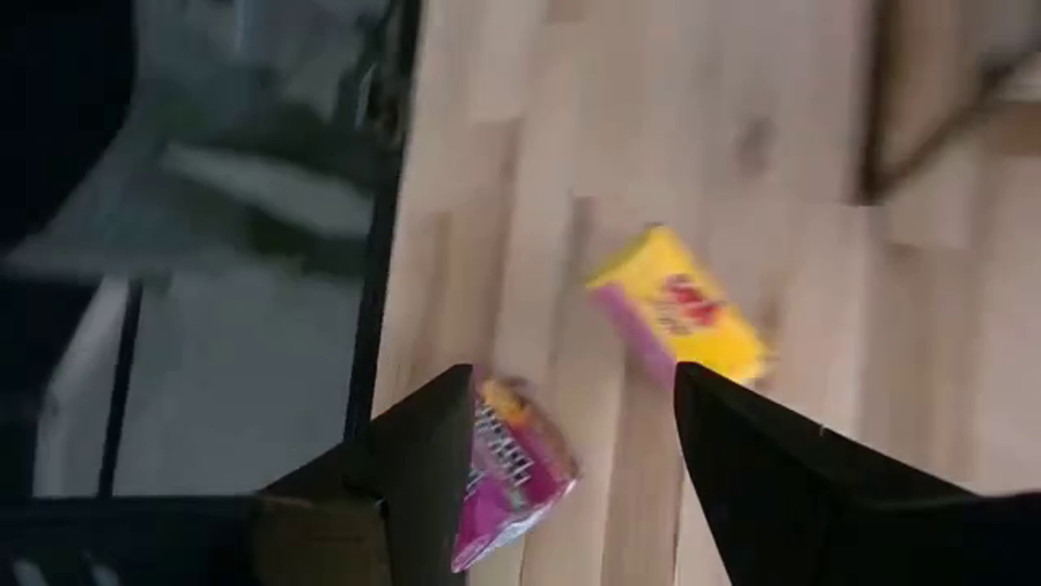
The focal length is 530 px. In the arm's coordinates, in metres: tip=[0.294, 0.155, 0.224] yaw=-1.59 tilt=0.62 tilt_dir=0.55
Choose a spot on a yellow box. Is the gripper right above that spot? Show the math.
Yellow box: at (680, 310)
Going straight down, the gripper lands at: (684, 376)
Gap right in the picture ≈ 0.010 m
Gap up in the picture ≈ 0.027 m
Picture right, in the arm's axes = (cos(yaw), sin(yaw)) = (cos(-1.59), sin(-1.59)) = (-0.019, -1.000)
Picture up, in the arm's axes = (-sin(yaw), cos(yaw)) = (1.000, -0.019)
Move = gap right × picture right + gap up × picture up = 0.010 × (-0.019, -1.000) + 0.027 × (1.000, -0.019) = (0.027, -0.011) m
Target = tip + move = (0.294, 0.155) + (0.027, -0.011) = (0.321, 0.144) m
Length of the move = √(0.027² + (-0.011)²) = 0.029 m
Lined up (within 0.02 m)? 0.029 ≥ 0.02, so no
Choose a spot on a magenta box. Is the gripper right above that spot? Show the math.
Magenta box: at (513, 464)
Going straight down, the gripper lands at: (684, 376)
Gap right in the picture ≈ -0.075 m
Gap up in the picture ≈ -0.042 m
Picture right, in the arm's axes = (cos(yaw), sin(yaw)) = (cos(-1.59), sin(-1.59)) = (-0.019, -1.000)
Picture up, in the arm's axes = (-sin(yaw), cos(yaw)) = (1.000, -0.019)
Move = gap right × picture right + gap up × picture up = -0.075 × (-0.019, -1.000) + (-0.042) × (1.000, -0.019) = (-0.041, 0.076) m
Target = tip + move = (0.294, 0.155) + (-0.041, 0.076) = (0.253, 0.231) m
Length of the move = √((-0.041)² + 0.076²) = 0.086 m
Lined up (within 0.02 m)? 0.086 ≥ 0.02, so no
